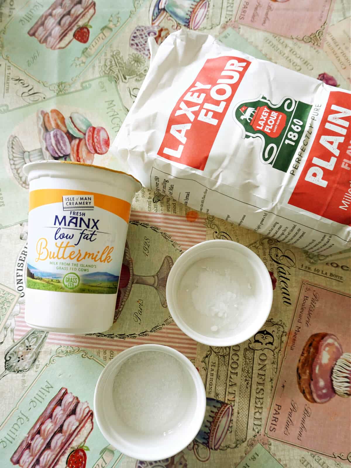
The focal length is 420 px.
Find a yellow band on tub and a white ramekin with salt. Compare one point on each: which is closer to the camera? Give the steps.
Yellow band on tub: at (98, 201), depth ≈ 27.1 cm
White ramekin with salt: at (219, 292), depth ≈ 31.2 cm
Depths: 27.1 < 31.2
Closer: yellow band on tub
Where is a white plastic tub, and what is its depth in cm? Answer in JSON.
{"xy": [75, 245], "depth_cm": 26.9}
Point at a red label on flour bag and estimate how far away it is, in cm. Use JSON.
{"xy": [202, 111], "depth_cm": 28.4}
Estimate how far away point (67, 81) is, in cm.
34.4
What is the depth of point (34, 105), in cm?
34.2
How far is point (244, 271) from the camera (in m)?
0.316
